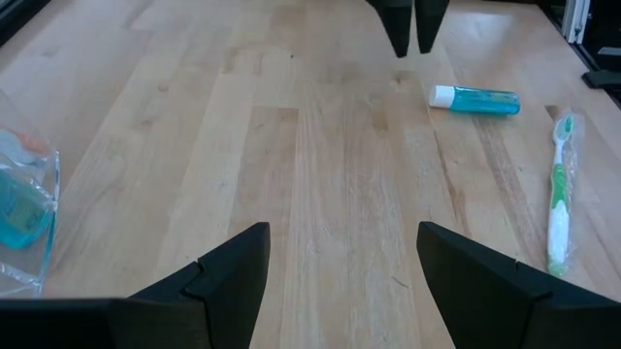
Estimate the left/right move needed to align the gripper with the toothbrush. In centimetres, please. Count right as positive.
24.7

